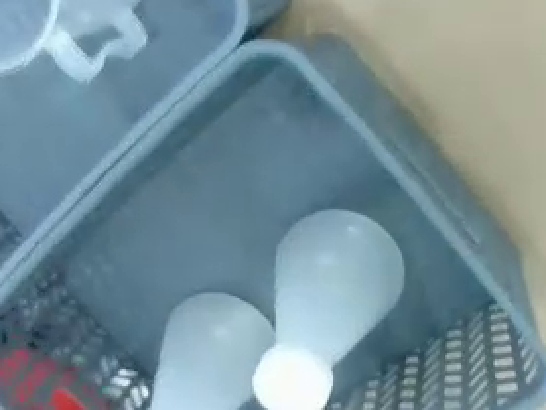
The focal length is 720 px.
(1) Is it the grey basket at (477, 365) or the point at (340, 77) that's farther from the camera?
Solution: The grey basket at (477, 365), it's more distant.
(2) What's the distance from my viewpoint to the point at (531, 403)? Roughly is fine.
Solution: It's 329 millimetres away.
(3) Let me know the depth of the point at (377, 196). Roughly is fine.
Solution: The point at (377, 196) sits about 440 millimetres away.
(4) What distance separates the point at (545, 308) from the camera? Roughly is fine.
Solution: It's about 443 millimetres away.
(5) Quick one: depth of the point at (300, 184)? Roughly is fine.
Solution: 452 millimetres or so.
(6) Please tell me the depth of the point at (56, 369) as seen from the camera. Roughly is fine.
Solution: It's about 482 millimetres away.
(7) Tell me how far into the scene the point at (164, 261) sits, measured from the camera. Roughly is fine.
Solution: It's about 500 millimetres away.
